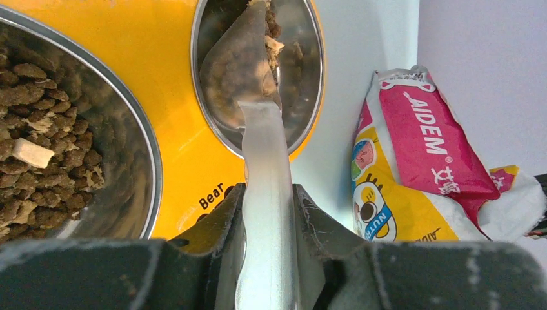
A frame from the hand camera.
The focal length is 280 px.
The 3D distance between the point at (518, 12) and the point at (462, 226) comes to 53.4cm.
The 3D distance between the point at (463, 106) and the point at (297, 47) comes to 60.6cm.
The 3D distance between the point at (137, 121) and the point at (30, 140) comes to 4.2cm.
